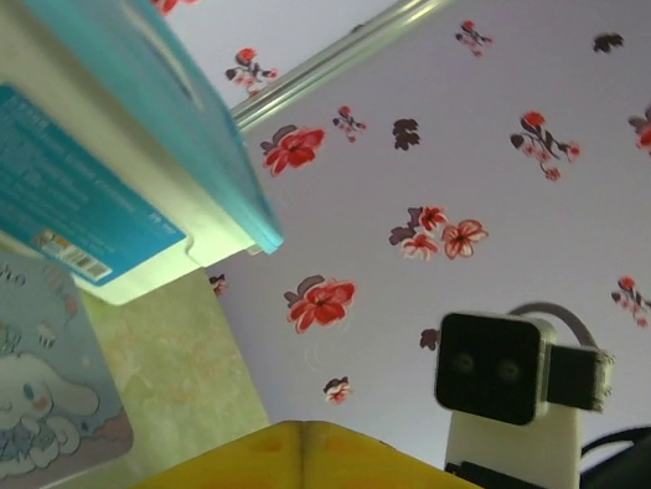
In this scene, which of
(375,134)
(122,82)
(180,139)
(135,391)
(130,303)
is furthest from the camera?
(375,134)

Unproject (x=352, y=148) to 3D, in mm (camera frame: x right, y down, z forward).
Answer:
(45, -162, 837)

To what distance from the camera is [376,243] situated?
79.1 centimetres

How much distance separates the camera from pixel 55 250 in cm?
38.3

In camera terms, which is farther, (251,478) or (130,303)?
(130,303)

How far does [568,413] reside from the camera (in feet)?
0.615

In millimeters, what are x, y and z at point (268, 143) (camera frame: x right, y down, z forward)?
(-103, -179, 873)

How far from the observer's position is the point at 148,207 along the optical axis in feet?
1.247

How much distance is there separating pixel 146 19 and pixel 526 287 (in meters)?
0.604

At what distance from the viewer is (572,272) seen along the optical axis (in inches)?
28.38

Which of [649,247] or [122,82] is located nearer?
[122,82]

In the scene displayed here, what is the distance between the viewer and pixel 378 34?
84.8 centimetres

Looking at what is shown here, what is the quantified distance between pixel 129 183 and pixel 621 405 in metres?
0.681

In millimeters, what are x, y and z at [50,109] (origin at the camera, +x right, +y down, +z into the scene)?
(-172, -84, 296)

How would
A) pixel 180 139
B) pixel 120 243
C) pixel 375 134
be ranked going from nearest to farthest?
pixel 180 139, pixel 120 243, pixel 375 134

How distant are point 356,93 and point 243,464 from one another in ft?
2.762

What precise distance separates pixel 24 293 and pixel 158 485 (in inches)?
9.48

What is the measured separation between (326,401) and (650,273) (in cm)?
49.6

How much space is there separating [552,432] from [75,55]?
29.5 centimetres

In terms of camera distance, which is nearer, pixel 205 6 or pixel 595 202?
pixel 205 6

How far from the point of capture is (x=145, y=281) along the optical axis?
1.471 feet

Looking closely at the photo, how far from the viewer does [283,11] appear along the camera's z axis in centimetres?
74.1

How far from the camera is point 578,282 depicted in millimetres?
716
